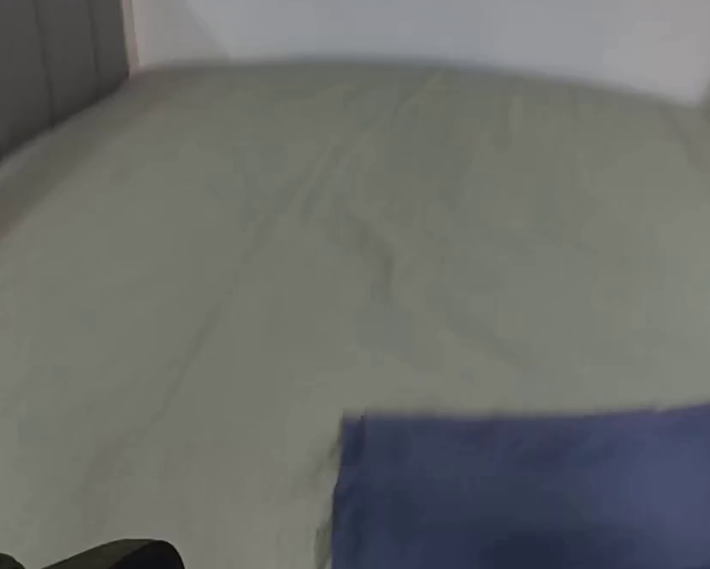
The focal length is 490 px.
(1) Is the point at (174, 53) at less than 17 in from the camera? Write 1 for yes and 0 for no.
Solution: 0
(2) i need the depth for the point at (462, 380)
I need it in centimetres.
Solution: Approximately 30.3 cm.
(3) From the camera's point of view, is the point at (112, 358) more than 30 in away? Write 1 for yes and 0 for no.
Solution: 0
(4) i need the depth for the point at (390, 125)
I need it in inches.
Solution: Approximately 26.1 in.
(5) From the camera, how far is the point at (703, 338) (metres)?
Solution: Approximately 0.321 m.
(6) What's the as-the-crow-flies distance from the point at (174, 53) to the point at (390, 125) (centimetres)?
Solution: Approximately 71.0 cm.
